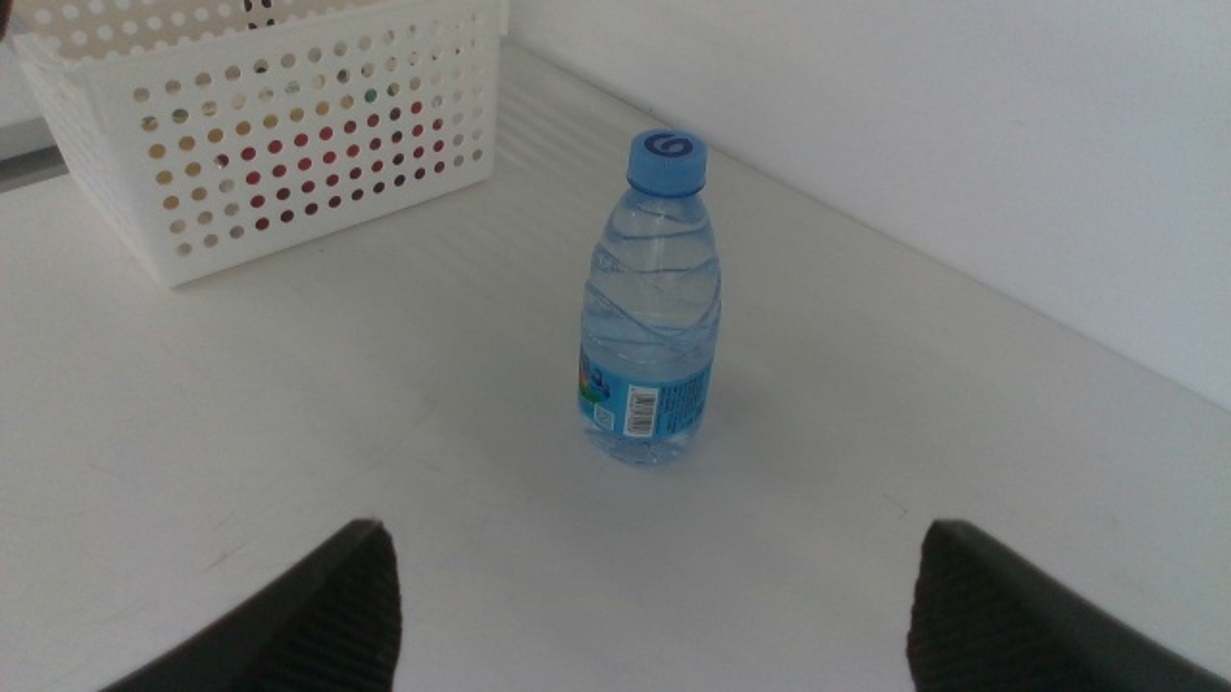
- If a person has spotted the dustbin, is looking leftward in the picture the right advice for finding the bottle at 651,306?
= no
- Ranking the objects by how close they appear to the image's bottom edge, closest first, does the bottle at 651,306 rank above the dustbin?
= yes
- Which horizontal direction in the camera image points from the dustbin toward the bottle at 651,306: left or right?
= right
